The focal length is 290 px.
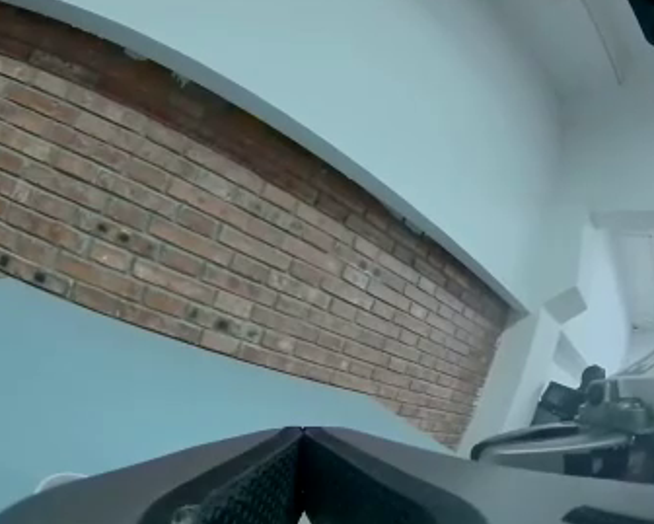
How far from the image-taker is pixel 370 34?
0.91 meters

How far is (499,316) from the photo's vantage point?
1.60 metres

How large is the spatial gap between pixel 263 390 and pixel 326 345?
1.219ft

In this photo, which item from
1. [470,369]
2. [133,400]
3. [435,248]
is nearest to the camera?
[133,400]

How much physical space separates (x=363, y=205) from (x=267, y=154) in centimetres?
38.7

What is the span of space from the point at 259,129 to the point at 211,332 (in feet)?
2.08

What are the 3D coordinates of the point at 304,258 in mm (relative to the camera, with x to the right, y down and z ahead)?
(-72, -13, 950)

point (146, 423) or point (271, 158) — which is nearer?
point (146, 423)

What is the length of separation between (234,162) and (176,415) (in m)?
0.70

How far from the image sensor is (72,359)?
357mm

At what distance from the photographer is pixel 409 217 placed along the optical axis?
3.548 feet

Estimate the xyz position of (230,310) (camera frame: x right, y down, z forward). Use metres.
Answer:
(-0.283, 0.143, 0.826)

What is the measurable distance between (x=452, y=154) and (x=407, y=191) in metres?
0.32

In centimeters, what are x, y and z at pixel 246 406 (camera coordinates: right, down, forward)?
(-15.6, 28.5, 52.4)

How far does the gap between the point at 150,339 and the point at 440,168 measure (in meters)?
1.12

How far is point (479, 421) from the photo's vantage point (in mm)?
1474

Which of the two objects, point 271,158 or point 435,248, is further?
point 435,248

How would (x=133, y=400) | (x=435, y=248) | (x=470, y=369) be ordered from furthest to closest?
(x=470, y=369)
(x=435, y=248)
(x=133, y=400)

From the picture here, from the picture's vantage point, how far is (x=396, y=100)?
3.157ft

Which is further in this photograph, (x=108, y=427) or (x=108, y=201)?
(x=108, y=201)

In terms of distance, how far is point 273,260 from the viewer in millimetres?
895

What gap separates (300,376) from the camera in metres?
0.95

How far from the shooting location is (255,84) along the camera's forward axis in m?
0.71
